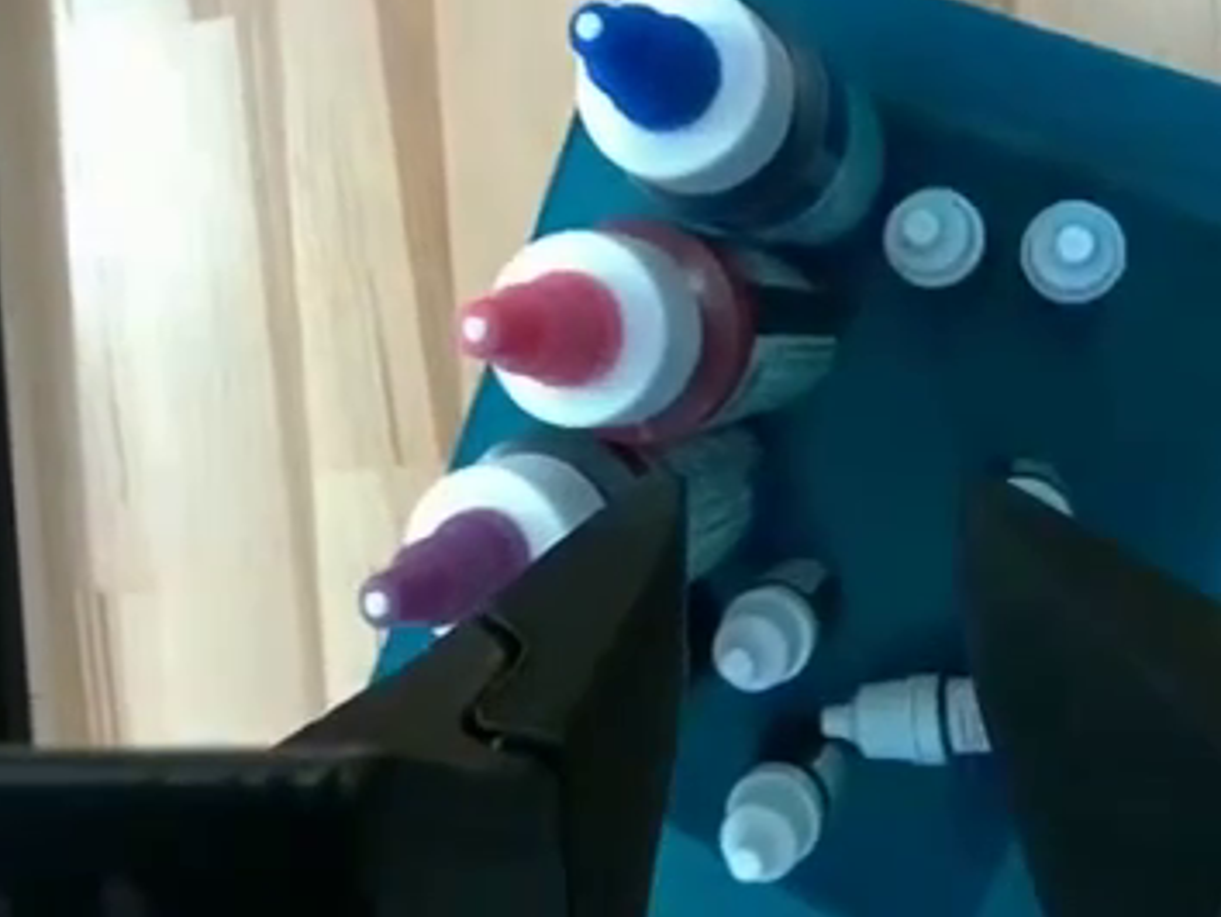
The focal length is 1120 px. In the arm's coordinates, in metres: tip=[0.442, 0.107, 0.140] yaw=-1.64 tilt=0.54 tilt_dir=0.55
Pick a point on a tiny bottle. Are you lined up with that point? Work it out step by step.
Tiny bottle: at (719, 112)
Going straight down, the gripper lands at: (995, 486)
Gap right in the picture ≈ -0.023 m
Gap up in the picture ≈ 0.052 m
Picture right, in the arm's axes = (cos(yaw), sin(yaw)) = (cos(-1.64), sin(-1.64)) = (-0.069, -0.998)
Picture up, in the arm's axes = (-sin(yaw), cos(yaw)) = (0.998, -0.069)
Move = gap right × picture right + gap up × picture up = -0.023 × (-0.069, -0.998) + 0.052 × (0.998, -0.069) = (0.053, 0.019) m
New position = tip + move = (0.442, 0.107) + (0.053, 0.019) = (0.495, 0.126) m
Distance to move = √(0.053² + 0.019²) = 0.056 m
Lined up (within 0.02 m)? 0.056 ≥ 0.02, so no
